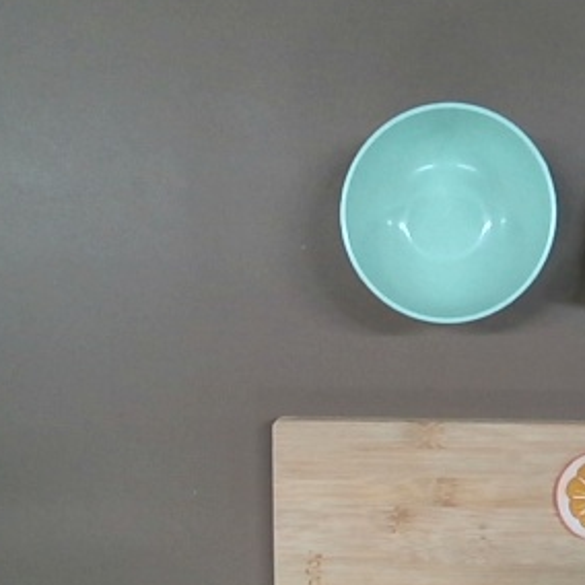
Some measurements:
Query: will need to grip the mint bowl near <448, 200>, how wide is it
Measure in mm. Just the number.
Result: 120
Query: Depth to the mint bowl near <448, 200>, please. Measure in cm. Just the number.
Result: 47.9
